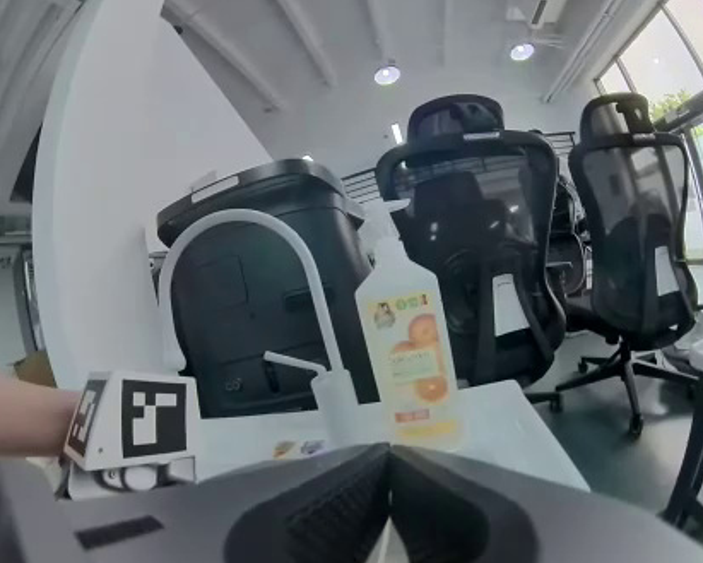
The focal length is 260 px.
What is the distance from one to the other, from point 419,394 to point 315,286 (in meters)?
0.18

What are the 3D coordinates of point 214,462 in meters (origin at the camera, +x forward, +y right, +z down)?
(0.362, -0.248, 0.298)

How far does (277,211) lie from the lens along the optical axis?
62.4 cm

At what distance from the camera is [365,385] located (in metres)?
0.59

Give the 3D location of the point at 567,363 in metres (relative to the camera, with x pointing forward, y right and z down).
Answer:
(1.162, 1.284, 0.463)

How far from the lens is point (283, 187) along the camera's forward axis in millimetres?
605

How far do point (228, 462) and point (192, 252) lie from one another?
0.52m

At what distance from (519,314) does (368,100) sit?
5.72 metres

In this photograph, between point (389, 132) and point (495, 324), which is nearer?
point (495, 324)

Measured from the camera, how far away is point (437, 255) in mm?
671

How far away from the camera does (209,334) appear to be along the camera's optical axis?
2.091ft

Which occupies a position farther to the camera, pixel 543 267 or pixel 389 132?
pixel 389 132

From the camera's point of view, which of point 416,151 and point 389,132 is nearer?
point 416,151

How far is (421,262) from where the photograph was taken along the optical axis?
26.86 inches

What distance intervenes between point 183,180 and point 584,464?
2.69 meters

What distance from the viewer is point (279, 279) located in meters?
0.61

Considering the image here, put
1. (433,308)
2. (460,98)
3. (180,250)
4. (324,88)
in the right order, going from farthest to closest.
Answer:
(324,88) > (460,98) > (180,250) > (433,308)

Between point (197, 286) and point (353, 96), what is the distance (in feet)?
18.55

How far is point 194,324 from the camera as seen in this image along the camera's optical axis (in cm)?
65.1

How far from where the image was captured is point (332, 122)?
5059 mm

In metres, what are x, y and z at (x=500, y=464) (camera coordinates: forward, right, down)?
(0.197, 0.151, 0.189)

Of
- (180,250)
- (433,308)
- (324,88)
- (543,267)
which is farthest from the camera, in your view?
(324,88)

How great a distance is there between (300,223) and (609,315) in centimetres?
101.1
